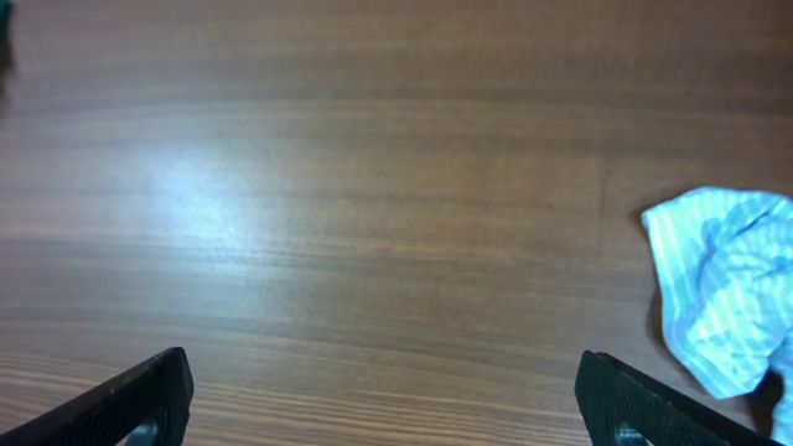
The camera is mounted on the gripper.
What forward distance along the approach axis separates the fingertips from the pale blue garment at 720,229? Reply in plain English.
In the pointing direction, the distance still to close between the jaws and the pale blue garment at 720,229 is 21.5cm.
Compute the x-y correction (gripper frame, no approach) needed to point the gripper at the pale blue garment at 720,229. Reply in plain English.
The in-plane displacement from the gripper axis to the pale blue garment at 720,229 amounts to 25.9cm to the right and 6.6cm down.
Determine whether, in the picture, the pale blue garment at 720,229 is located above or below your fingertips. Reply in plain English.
In the picture, the pale blue garment at 720,229 is above the fingertips.
